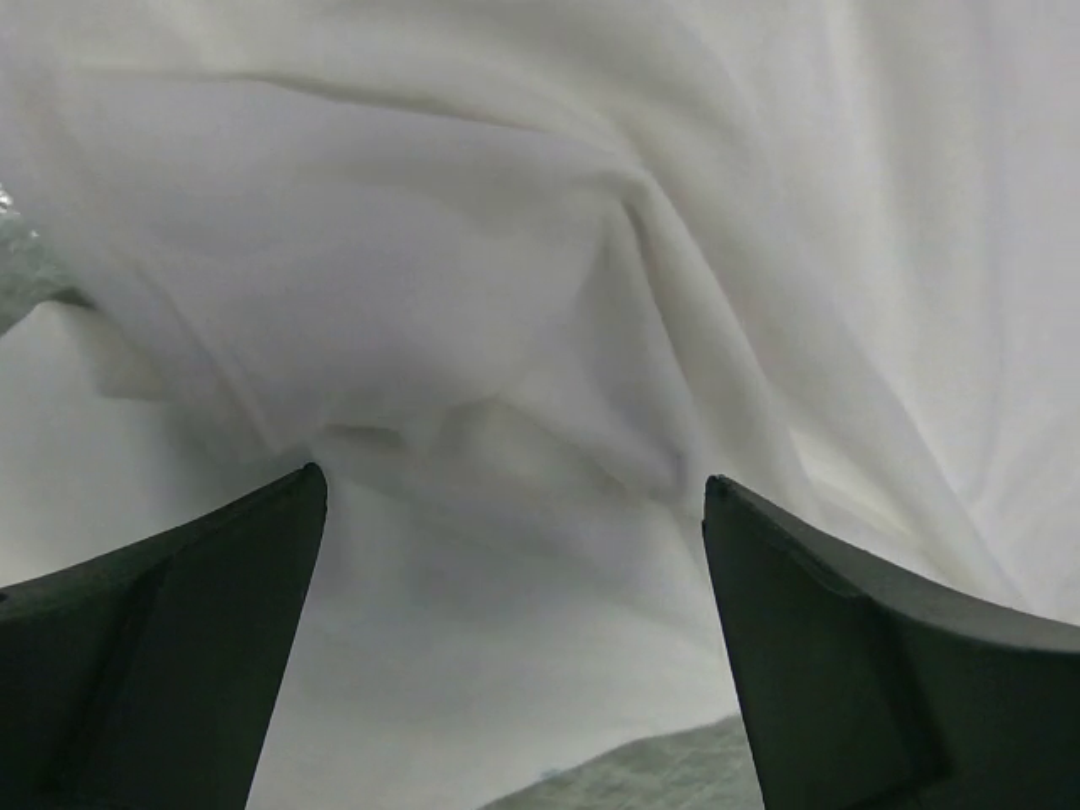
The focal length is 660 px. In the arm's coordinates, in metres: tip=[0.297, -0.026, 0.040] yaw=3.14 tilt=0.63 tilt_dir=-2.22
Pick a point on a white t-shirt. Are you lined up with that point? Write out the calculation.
White t-shirt: pixel (545, 262)
Going straight down, the gripper lands at: (485, 453)
Gap right in the image: about 0.015 m
Gap up in the image: about 0.047 m
Image right, in the arm's axes = (cos(yaw), sin(yaw)) = (cos(3.14), sin(3.14)) = (-1.000, 0.002)
Image up, in the arm's axes = (-sin(yaw), cos(yaw)) = (-0.002, -1.000)
Move = gap right * image right + gap up * image up = 0.015 * (-1.000, 0.002) + 0.047 * (-0.002, -1.000) = (-0.015, -0.047) m
Goal = tip + move = (0.297, -0.026) + (-0.015, -0.047) = (0.282, -0.073) m
Length of the move = sqrt((-0.015)^2 + (-0.047)^2) = 0.049 m
Lined up (within 0.02 m)? 0.049 >= 0.02, so no
